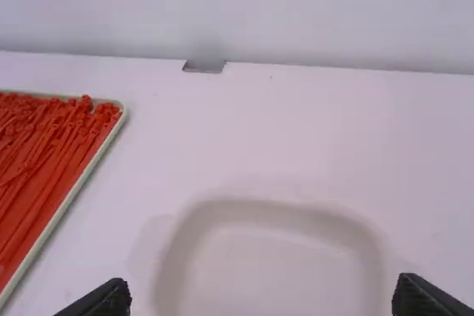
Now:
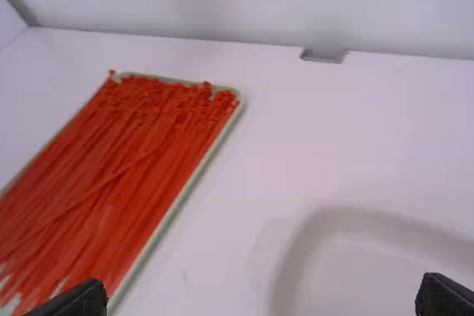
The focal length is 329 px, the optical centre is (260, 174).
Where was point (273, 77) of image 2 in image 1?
[156, 89]
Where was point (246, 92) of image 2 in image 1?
[129, 104]
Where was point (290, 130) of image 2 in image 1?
[174, 136]
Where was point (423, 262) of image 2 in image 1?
[298, 240]
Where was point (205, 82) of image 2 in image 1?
[85, 96]
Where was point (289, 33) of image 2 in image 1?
[170, 47]
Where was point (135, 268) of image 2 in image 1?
[7, 295]
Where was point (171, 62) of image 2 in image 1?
[47, 78]
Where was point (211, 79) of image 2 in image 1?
[91, 93]
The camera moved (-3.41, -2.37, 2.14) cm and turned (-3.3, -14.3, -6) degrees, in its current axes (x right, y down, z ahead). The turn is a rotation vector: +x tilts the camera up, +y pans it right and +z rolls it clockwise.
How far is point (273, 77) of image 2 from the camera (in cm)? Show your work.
Same point in image 1: (156, 89)
Lens distortion: small
Corrected for the turn = (156, 89) rotated by (3.3, 14.3, 6) degrees = (250, 66)
Shift in x = 250 - 273 = -23 px
Pixels from centre = 250 - 260 = -10 px
Depth = (focal length · move right - pixels from centre · move ahead) / shift = (329 · (-3.41) - (-10) · 2.14) / (-23) = (-1121.89 - (-21.4)) / (-23) = -1100.49 / (-23) = 47.8 cm
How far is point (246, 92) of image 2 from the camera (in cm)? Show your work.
Same point in image 1: (129, 104)
Lens distortion: small
Corrected for the turn = (129, 104) rotated by (3.3, 14.3, 6) degrees = (224, 80)
Shift in x = 224 - 246 = -22 px
Pixels from centre = 224 - 260 = -36 px
Depth = (focal length · move right - pixels from centre · move ahead) / shift = (329 · (-3.41) - (-36) · 2.14) / (-22) = (-1121.89 - (-77.04)) / (-22) = -1044.85 / (-22) = 47.5 cm
